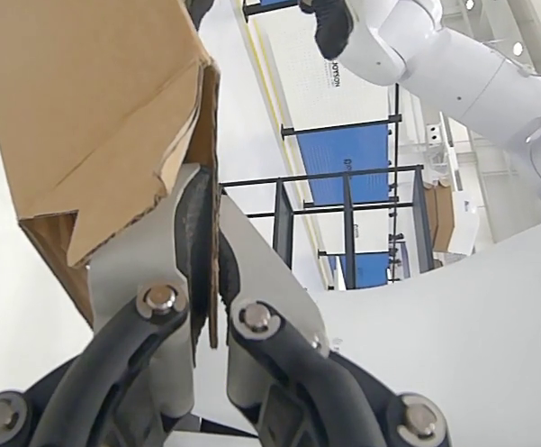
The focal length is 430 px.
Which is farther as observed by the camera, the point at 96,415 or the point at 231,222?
the point at 231,222

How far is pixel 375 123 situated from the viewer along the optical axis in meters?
3.767

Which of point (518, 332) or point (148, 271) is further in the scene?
point (518, 332)

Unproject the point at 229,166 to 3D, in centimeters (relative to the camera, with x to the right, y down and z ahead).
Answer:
(-25.9, -36.4, 274.2)

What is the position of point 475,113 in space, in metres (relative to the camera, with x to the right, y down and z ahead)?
(0.232, -0.125, 0.511)

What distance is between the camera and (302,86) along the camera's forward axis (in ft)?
12.405

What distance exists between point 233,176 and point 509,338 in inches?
97.26

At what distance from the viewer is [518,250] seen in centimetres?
45.3

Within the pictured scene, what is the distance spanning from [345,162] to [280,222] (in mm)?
2023

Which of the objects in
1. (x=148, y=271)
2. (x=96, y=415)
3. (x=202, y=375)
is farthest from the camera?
(x=202, y=375)

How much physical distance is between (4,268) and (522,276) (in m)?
0.444

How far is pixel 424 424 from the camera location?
0.247 ft

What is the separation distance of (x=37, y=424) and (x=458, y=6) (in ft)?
21.463

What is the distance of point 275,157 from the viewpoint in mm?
3924

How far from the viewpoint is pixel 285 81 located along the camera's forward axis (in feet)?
12.355

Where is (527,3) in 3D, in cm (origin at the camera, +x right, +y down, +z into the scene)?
(280.5, -240.2, 484.2)

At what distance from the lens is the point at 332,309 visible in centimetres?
56.3

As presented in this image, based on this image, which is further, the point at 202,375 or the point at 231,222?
the point at 202,375

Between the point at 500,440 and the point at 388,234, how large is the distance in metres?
3.679

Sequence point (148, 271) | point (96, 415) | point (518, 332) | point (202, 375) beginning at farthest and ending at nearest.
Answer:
point (202, 375) → point (518, 332) → point (148, 271) → point (96, 415)

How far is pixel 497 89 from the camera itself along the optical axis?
0.494 m

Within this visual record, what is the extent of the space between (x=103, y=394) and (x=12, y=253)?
26.0 centimetres

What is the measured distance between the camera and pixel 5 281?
0.901 feet
